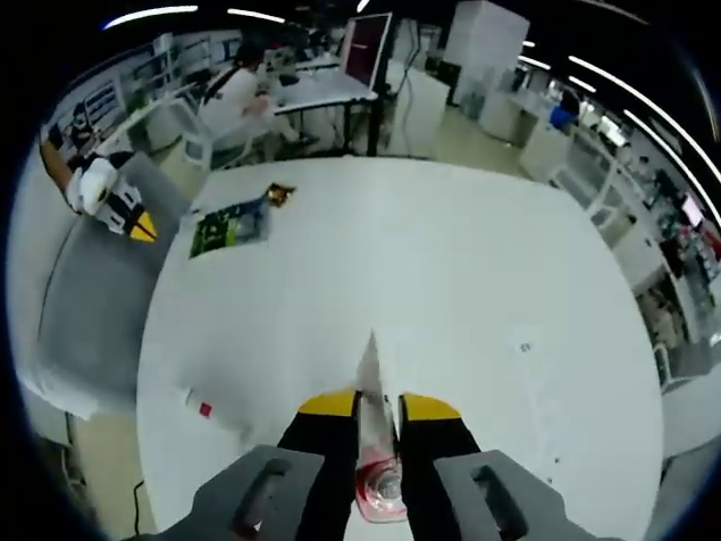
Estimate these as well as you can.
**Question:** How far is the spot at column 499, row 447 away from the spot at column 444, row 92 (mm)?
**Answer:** 2123 millimetres.

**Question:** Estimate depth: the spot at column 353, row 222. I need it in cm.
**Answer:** 40.3 centimetres.

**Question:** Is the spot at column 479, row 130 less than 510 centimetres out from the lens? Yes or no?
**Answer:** Yes.

